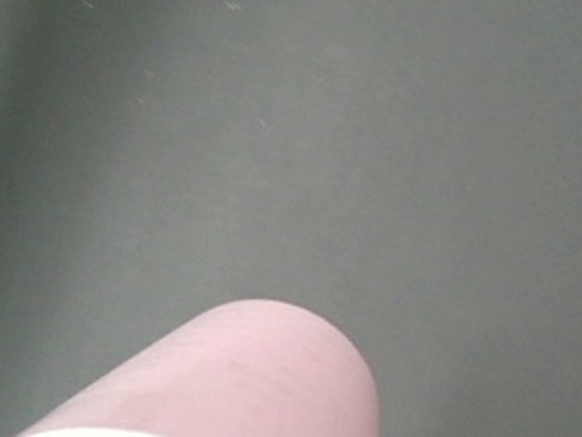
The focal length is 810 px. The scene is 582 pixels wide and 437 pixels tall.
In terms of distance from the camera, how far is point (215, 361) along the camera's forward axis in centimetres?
17.9

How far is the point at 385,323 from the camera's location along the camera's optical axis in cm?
61.8

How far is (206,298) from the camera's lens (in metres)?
0.659

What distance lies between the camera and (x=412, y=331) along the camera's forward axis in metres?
0.613

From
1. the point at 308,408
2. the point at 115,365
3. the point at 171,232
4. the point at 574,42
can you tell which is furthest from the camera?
the point at 115,365

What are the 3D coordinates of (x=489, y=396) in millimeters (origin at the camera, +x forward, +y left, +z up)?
(611, -156, -140)

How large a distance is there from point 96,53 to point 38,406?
1.087 feet

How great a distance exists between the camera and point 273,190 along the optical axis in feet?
1.999

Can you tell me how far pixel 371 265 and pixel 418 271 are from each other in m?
0.037

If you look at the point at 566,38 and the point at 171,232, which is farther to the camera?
the point at 171,232

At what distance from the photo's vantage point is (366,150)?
0.577 m

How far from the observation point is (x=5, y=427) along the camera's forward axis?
77.2cm

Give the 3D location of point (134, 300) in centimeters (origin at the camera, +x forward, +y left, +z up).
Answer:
(68.0, 12.6, -6.8)

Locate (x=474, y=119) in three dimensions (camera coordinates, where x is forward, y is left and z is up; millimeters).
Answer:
(546, -127, 68)

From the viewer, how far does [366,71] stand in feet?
1.833

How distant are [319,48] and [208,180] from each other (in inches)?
5.23

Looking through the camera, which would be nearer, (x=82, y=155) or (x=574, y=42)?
(x=574, y=42)

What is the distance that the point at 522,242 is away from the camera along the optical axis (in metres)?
0.563

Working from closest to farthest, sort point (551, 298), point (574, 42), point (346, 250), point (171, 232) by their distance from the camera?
1. point (574, 42)
2. point (551, 298)
3. point (346, 250)
4. point (171, 232)

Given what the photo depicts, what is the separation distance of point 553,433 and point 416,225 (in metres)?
0.201

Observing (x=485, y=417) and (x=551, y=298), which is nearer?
(x=551, y=298)

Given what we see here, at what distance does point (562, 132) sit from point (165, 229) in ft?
1.021

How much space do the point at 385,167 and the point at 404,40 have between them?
0.294 ft
